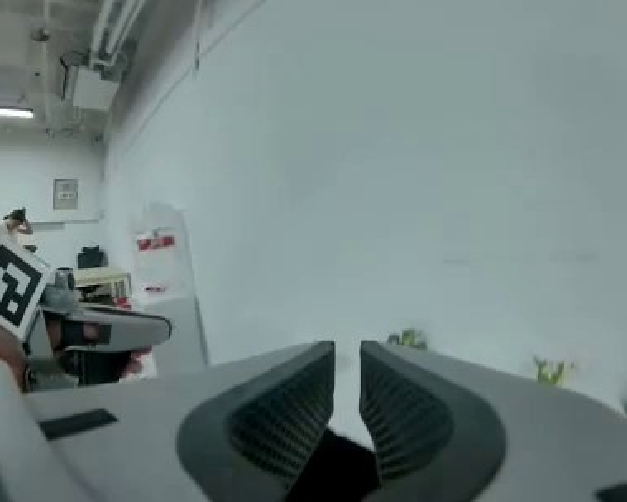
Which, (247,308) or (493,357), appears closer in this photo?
(493,357)

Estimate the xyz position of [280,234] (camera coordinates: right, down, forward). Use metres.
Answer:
(-0.115, -0.056, 0.857)

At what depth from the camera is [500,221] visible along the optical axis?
0.430 m

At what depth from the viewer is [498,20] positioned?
1.084 feet

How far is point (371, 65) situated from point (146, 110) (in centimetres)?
230.6

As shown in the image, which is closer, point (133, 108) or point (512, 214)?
point (512, 214)

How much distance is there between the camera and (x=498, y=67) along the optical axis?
14.38 inches

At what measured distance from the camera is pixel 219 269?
115.8 cm

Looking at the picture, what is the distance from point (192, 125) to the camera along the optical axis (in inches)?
49.42

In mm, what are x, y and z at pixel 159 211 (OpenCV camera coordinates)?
(-870, -203, 1290)

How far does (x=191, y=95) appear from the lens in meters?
1.269

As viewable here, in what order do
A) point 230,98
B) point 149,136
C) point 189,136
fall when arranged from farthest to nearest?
point 149,136 → point 189,136 → point 230,98

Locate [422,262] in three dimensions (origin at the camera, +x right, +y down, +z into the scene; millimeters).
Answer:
(256, 32, 554)

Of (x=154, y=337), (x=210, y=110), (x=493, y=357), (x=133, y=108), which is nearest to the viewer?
(x=154, y=337)

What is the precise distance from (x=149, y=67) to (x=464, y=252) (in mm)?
3028

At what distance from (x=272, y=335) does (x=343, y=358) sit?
324 mm

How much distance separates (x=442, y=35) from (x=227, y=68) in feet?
3.335

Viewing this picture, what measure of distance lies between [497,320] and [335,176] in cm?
55.2

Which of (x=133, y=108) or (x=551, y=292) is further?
(x=133, y=108)

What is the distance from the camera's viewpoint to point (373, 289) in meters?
0.649

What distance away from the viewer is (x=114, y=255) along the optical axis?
3.218 meters

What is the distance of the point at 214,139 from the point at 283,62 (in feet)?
1.728

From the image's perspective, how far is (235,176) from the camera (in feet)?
3.299
